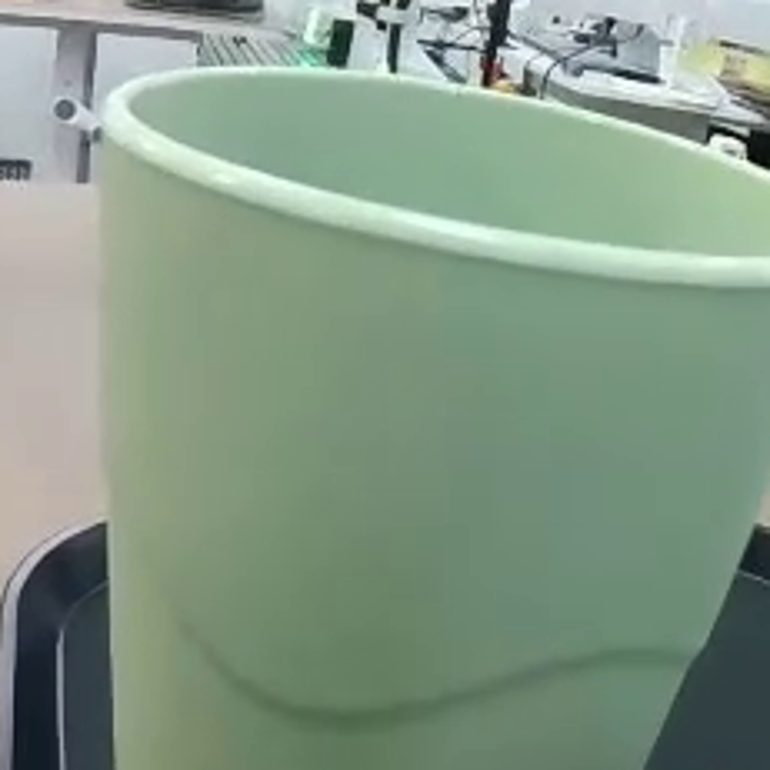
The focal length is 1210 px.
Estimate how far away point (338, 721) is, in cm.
12.0
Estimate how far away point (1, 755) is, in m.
0.236
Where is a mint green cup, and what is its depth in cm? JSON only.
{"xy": [445, 655], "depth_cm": 11.4}
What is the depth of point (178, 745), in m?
0.134
